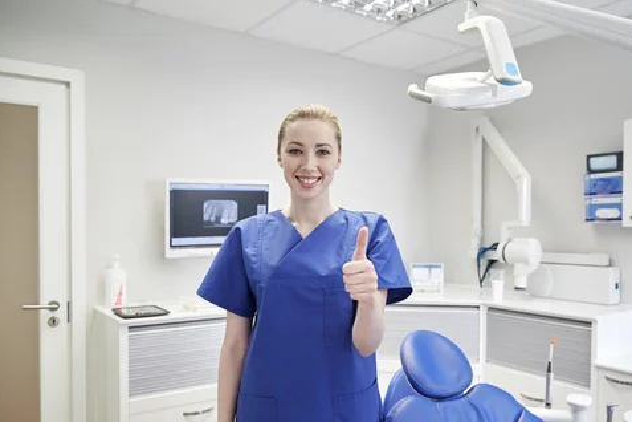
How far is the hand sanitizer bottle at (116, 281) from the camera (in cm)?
253.7
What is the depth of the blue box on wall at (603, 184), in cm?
271.5
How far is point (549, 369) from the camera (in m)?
1.61
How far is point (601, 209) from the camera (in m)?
2.71
